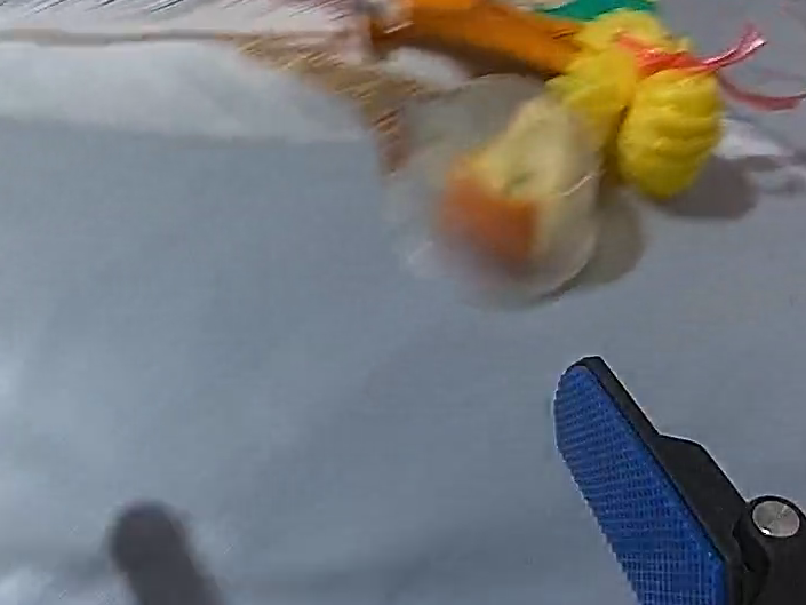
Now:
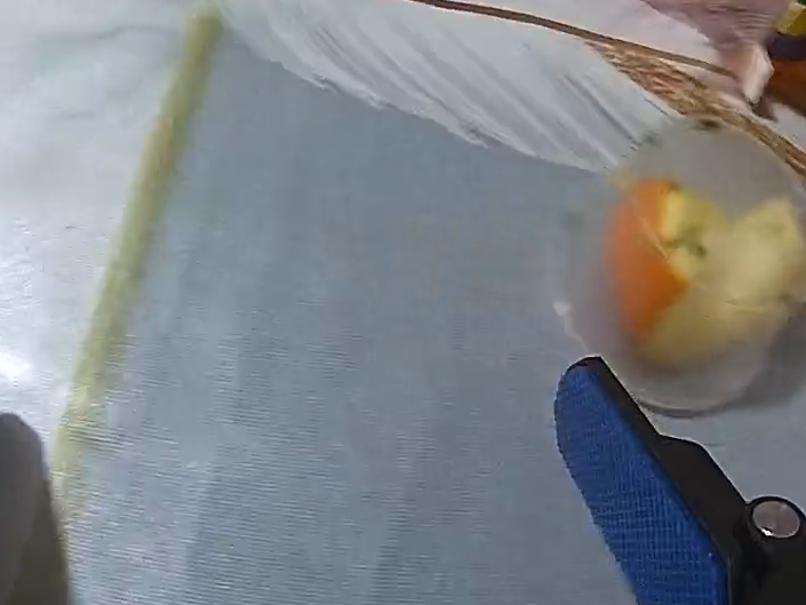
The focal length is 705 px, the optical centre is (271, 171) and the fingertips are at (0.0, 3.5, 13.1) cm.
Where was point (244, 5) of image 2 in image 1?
out of view
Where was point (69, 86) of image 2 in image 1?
out of view
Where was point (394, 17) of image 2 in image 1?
[64, 59]
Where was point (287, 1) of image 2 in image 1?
out of view
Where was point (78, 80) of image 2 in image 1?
out of view
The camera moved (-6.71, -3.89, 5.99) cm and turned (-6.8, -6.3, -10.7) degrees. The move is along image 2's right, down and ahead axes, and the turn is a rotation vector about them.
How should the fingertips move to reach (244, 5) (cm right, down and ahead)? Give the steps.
In image 1: out of view, so can't triangulate
Estimated depth ≈ 18.2 cm
Right of the camera = (x − centre x) × depth ÷ focal length = (244 − 271) × 18.2 ÷ 705 = -0.7 cm
Down from the camera = (y − centre y) × depth ÷ focal length = (5 − 171) × 18.2 ÷ 705 = -4.3 cm
Offset = (right, down, depth) − fingertips = (-0.7, -4.3, 18.2) − (0.0, 3.5, 13.1) = (-0.7, -7.8, 5.1) cm
Would the fingertips close on that exact spot? no
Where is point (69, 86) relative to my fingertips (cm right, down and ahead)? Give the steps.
In image 1: out of view, so can't triangulate
Estimated depth ≈ 16.4 cm
Right of the camera ≈ -4.9 cm
Down from the camera ≈ -2.1 cm
Offset = (right, down, depth) − fingertips = (-4.9, -2.1, 16.4) − (0.0, 3.5, 13.1) = (-4.9, -5.6, 3.3) cm
Would the fingertips close on that exact spot? no
